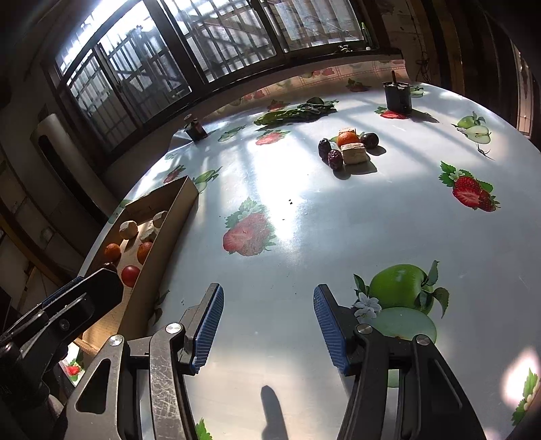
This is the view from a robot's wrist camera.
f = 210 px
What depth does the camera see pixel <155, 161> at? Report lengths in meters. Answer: about 1.469 m
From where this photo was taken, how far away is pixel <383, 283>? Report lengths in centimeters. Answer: about 13.6 cm
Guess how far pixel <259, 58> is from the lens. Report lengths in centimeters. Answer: about 101.4 cm
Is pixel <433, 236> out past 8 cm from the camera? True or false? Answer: true
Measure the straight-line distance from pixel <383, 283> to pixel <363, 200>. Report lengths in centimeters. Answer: about 9.4 cm
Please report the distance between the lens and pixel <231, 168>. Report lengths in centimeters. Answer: about 35.8 cm
